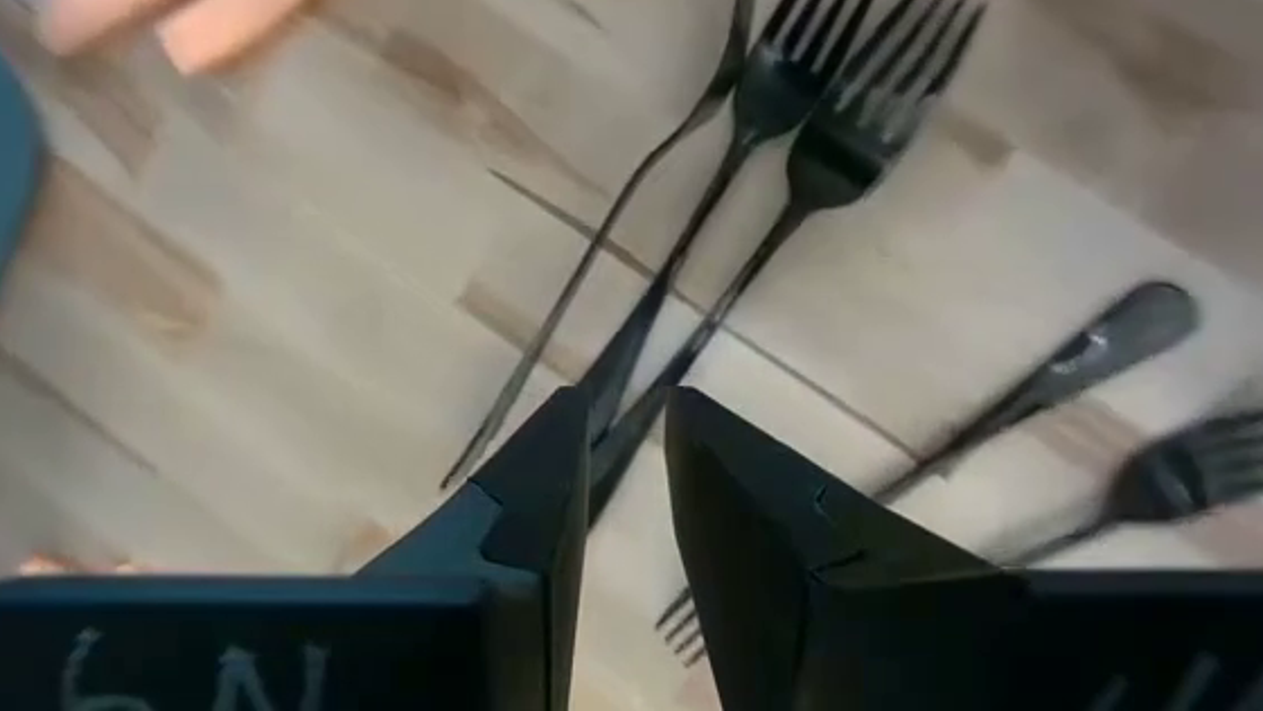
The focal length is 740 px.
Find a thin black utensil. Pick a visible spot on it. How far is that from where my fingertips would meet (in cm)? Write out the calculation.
Where the fingertips would meet: pixel (642, 425), depth ≈ 10.9 cm
Thin black utensil: pixel (1223, 461), depth ≈ 19.7 cm
Forward = object depth - fingertip depth = 19.7 - 10.9 = 8.8 cm
Right of the fingertips ≈ 16.6 cm
Down from the fingertips ≈ 2.5 cm
Distance = √(forward² + right² + down²) = √(8.8² + 16.6² + 2.5²) = 19.0 cm
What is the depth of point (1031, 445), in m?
0.209
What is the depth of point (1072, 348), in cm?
20.2
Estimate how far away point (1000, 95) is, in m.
0.196
